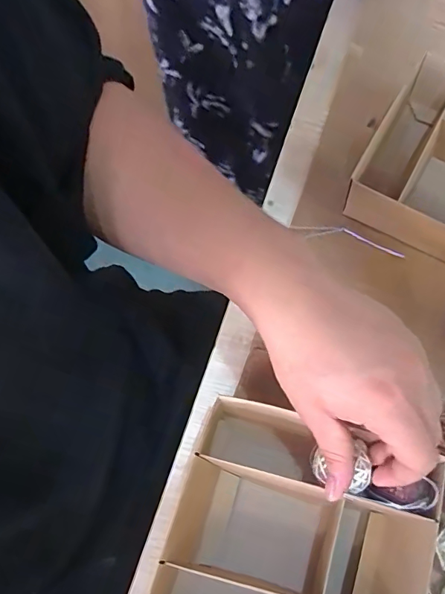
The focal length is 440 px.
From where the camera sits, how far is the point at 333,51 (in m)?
0.533

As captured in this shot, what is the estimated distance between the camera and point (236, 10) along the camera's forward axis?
1.973 ft

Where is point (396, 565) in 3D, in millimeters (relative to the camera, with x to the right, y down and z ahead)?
(116, 179, 252)

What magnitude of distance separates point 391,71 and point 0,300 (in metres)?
0.461

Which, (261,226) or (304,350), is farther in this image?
(261,226)

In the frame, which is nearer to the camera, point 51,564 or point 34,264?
point 34,264

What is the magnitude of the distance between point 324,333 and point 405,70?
1.295 ft

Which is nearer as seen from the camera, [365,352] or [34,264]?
[365,352]

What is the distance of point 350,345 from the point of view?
9.10 inches

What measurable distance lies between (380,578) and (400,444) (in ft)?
0.380

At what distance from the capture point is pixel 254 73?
26.88 inches

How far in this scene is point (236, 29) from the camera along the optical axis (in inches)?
24.91

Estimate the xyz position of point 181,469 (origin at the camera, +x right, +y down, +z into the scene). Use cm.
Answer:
(-3.0, 13.2, 31.6)

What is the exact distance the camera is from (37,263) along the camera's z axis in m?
0.292

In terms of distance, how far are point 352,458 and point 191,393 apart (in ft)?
0.653

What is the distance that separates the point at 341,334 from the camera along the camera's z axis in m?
0.236

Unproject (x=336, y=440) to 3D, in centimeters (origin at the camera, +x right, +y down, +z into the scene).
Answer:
(6.9, 8.8, 24.9)

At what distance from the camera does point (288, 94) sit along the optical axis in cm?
68.1

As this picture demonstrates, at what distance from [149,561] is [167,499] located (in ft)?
0.147

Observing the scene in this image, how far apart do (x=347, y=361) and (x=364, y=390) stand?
18 mm

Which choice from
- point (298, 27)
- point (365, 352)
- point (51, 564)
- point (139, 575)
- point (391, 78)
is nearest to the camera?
point (365, 352)

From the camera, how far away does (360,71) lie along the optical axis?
0.549 metres

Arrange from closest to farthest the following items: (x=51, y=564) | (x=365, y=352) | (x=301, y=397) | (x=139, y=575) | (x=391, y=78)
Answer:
(x=365, y=352) < (x=301, y=397) < (x=139, y=575) < (x=51, y=564) < (x=391, y=78)
